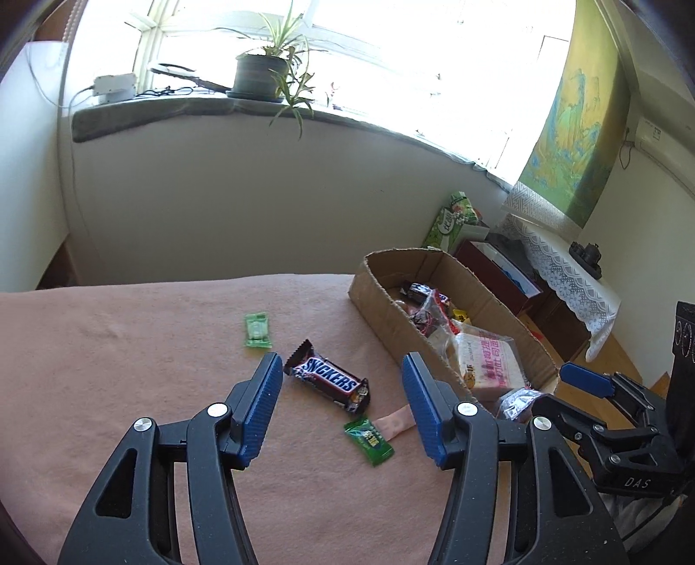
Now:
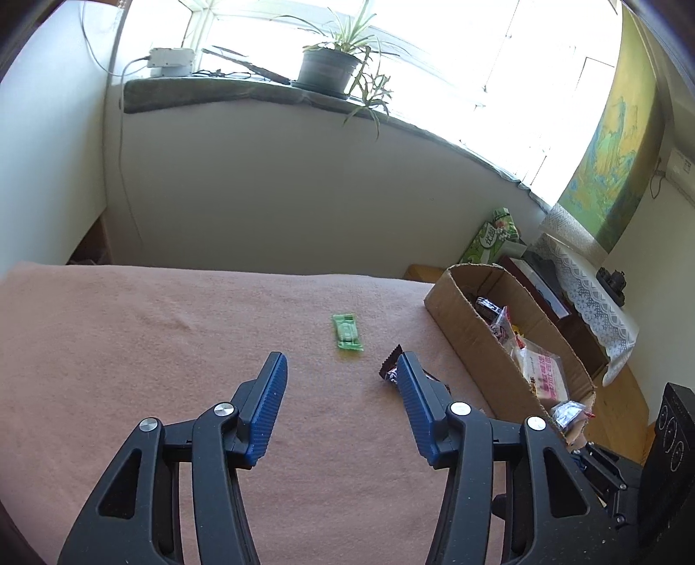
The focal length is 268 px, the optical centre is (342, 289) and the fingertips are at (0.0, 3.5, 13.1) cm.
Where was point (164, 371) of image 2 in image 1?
[97, 375]
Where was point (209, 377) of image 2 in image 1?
[130, 378]
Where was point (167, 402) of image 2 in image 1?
[97, 401]
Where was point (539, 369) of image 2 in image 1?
[482, 355]
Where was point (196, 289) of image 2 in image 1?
[126, 301]
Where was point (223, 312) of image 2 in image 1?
[146, 320]
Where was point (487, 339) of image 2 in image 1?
[405, 327]
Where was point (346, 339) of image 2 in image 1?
[255, 337]
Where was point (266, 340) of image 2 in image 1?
[180, 342]
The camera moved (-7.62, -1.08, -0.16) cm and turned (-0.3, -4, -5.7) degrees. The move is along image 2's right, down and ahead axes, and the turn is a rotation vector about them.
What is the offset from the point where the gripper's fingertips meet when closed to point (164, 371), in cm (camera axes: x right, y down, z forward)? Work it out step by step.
Same point in image 1: (97, 375)
Lens distortion: too large to triangulate
Estimated depth ≈ 17.5 cm
Right of the camera ≈ -14.4 cm
Down from the camera ≈ 6.7 cm
From the fingertips = (right, down, depth) − fingertips = (-14.4, 6.7, 17.5) − (0.0, 3.5, 13.1) = (-14.4, 3.2, 4.4) cm
Between the fingers? no
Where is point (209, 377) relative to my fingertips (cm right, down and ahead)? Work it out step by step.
Same point in image 1: (130, 378)
Lens distortion: too large to triangulate
Estimated depth ≈ 18.8 cm
Right of the camera ≈ -10.7 cm
Down from the camera ≈ 7.1 cm
From the fingertips = (right, down, depth) − fingertips = (-10.7, 7.1, 18.8) − (0.0, 3.5, 13.1) = (-10.7, 3.6, 5.7) cm
Between the fingers? no
